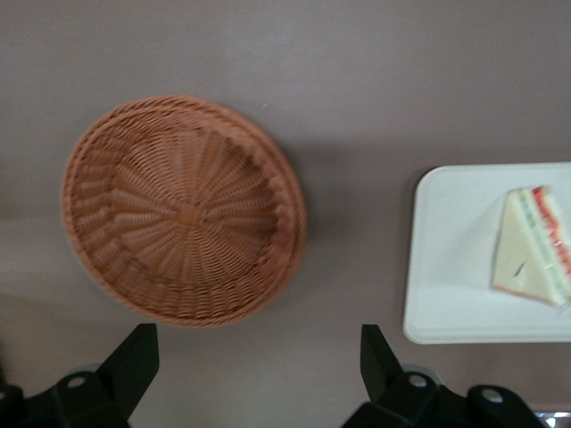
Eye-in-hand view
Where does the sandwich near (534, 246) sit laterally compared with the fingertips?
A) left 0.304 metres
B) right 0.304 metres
B
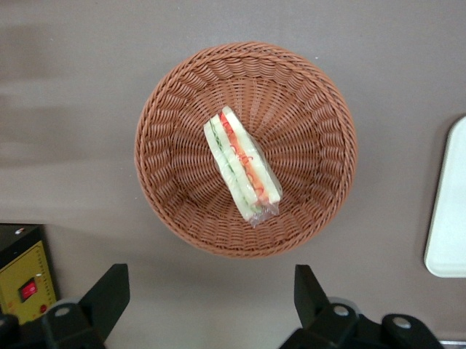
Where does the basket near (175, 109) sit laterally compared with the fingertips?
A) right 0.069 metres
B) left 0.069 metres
B
